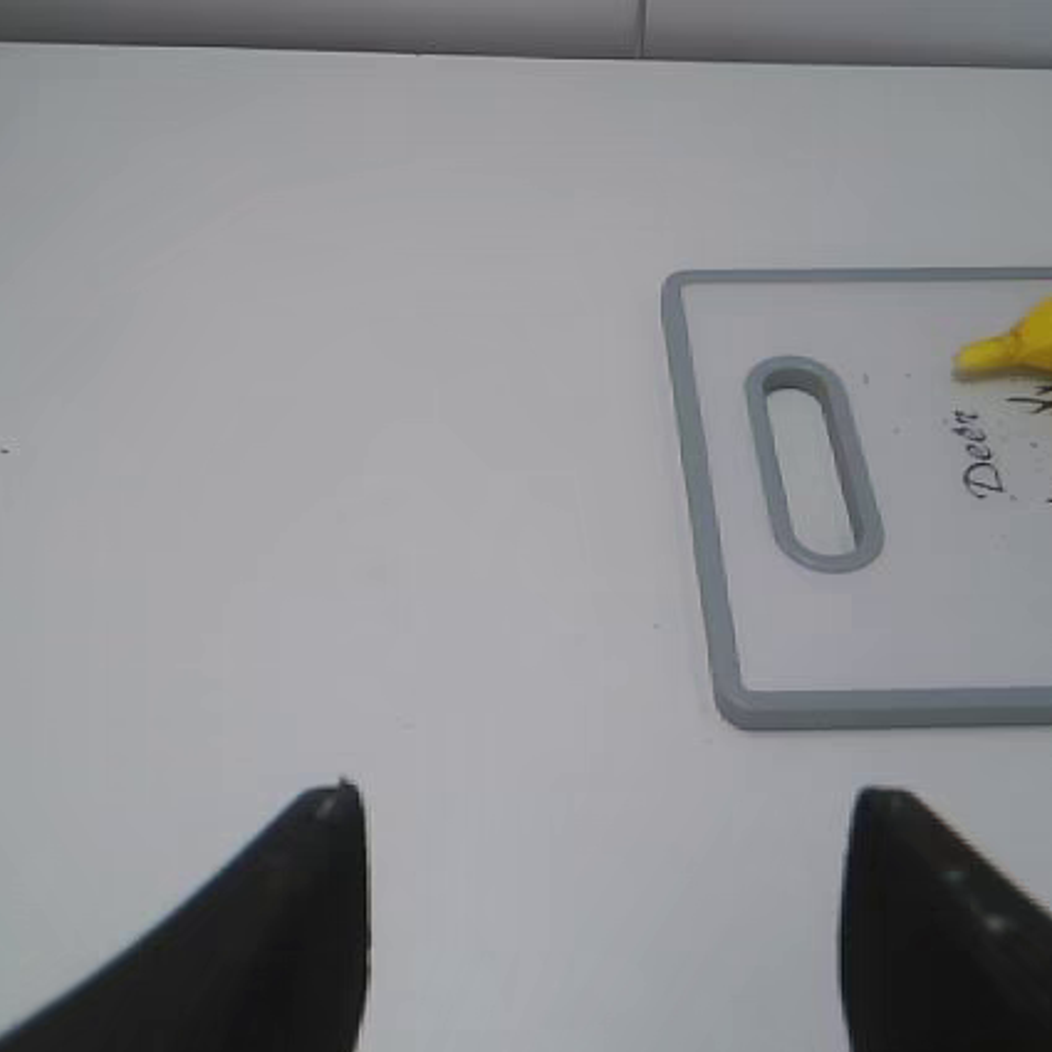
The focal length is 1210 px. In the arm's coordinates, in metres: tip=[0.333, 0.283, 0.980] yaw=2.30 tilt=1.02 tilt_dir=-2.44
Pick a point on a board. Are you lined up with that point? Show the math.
Board: at (711, 496)
Spot straight below the gripper: below the picture
Offset right in the picture: about 0.056 m
Offset up in the picture: about 0.243 m
Picture right, in the arm's axes = (cos(yaw), sin(yaw)) = (cos(2.30), sin(2.30)) = (-0.666, 0.746)
Picture up, in the arm's axes = (-sin(yaw), cos(yaw)) = (-0.746, -0.666)
Move = offset right * picture right + offset up * picture up = 0.056 * (-0.666, 0.746) + 0.243 * (-0.746, -0.666) = (-0.219, -0.120) m
New position = tip + move = (0.333, 0.283) + (-0.219, -0.120) = (0.114, 0.163) m
Distance to move = sqrt((-0.219)^2 + (-0.120)^2) = 0.250 m
Lined up (within 0.02 m)? 0.250 >= 0.02, so no
